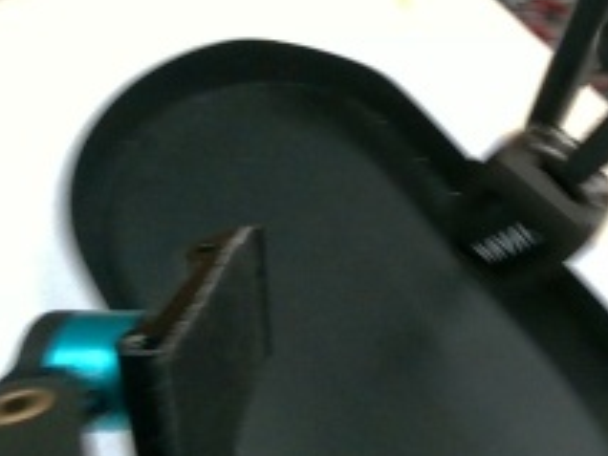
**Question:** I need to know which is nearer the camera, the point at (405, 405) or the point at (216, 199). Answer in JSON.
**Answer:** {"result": "point at (405, 405)"}

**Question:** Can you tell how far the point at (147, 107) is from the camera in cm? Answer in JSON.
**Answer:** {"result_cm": 30.3}

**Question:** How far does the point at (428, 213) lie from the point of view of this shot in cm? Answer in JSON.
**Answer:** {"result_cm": 27.7}

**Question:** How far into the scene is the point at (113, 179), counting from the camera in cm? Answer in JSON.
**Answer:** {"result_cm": 29.2}

